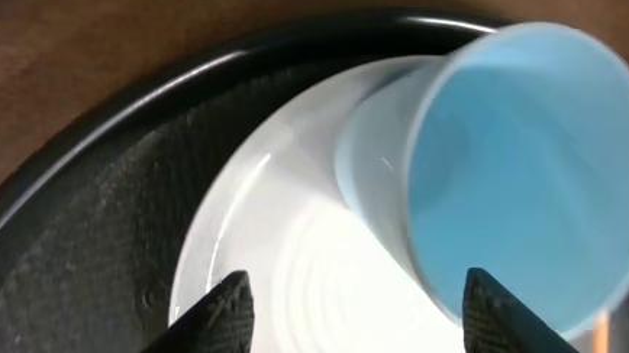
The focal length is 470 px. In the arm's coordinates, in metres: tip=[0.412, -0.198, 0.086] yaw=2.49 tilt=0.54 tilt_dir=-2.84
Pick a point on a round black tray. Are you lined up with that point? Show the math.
Round black tray: pixel (36, 308)
Going straight down, the gripper lands at: (281, 210)
Offset right in the picture ≈ -0.082 m
Offset up in the picture ≈ -0.030 m
Picture right, in the arm's axes = (cos(yaw), sin(yaw)) = (cos(2.49), sin(2.49)) = (-0.795, 0.606)
Picture up, in the arm's axes = (-sin(yaw), cos(yaw)) = (-0.606, -0.795)
Move = offset right * picture right + offset up * picture up = -0.082 * (-0.795, 0.606) + (-0.030) * (-0.606, -0.795) = (0.083, -0.026) m
New position = tip + move = (0.412, -0.198) + (0.083, -0.026) = (0.495, -0.224) m
Length of the move = sqrt(0.083^2 + (-0.026)^2) = 0.087 m
Lined up (within 0.02 m)? 0.087 >= 0.02, so no
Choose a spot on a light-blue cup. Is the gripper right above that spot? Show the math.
Light-blue cup: pixel (500, 161)
Going straight down, the gripper lands at: (281, 210)
Offset right in the picture ≈ 0.072 m
Offset up in the picture ≈ 0.021 m
Picture right, in the arm's axes = (cos(yaw), sin(yaw)) = (cos(2.49), sin(2.49)) = (-0.795, 0.606)
Picture up, in the arm's axes = (-sin(yaw), cos(yaw)) = (-0.606, -0.795)
Move = offset right * picture right + offset up * picture up = 0.072 * (-0.795, 0.606) + 0.021 * (-0.606, -0.795) = (-0.070, 0.027) m
New position = tip + move = (0.412, -0.198) + (-0.070, 0.027) = (0.342, -0.171) m
Length of the move = sqrt((-0.070)^2 + 0.027^2) = 0.075 m
Lined up (within 0.02 m)? 0.075 >= 0.02, so no
